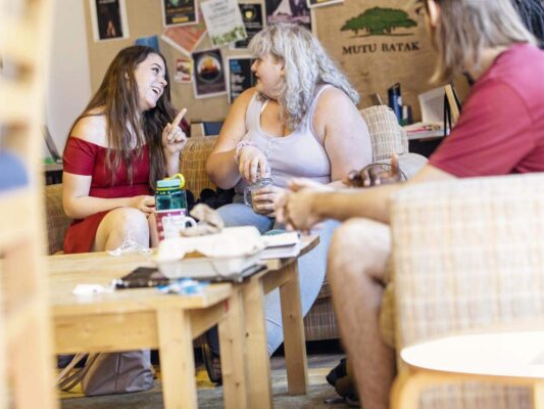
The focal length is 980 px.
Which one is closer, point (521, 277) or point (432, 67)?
point (521, 277)

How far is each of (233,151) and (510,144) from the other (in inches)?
67.6

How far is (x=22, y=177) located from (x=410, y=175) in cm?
205

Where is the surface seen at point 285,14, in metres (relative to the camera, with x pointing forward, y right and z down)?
(4.76, 0.06, -0.92)

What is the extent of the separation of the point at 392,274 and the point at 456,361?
0.19 m

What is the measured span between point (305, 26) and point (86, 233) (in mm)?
1817

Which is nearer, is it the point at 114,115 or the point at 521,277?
the point at 521,277

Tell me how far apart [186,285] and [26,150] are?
663 mm

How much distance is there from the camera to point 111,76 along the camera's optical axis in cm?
361

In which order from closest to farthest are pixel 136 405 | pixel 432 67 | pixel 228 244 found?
pixel 228 244 < pixel 136 405 < pixel 432 67

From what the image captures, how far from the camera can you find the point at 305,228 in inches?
80.2

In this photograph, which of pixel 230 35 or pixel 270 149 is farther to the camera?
pixel 230 35

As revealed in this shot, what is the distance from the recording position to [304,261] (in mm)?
3093

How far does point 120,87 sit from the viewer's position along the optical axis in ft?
11.7

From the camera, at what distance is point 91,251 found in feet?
11.1

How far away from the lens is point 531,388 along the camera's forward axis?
5.61 feet

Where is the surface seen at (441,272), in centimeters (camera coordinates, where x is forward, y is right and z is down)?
(167, 29, 12)

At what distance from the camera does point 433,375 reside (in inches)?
64.6

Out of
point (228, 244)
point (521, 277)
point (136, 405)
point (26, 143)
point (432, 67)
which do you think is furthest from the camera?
point (432, 67)

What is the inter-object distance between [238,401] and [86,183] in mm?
1374

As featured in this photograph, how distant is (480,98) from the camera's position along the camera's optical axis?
73.4 inches

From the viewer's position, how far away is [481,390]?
1723mm

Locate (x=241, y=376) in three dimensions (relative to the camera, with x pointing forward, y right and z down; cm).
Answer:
(237, -7, 42)
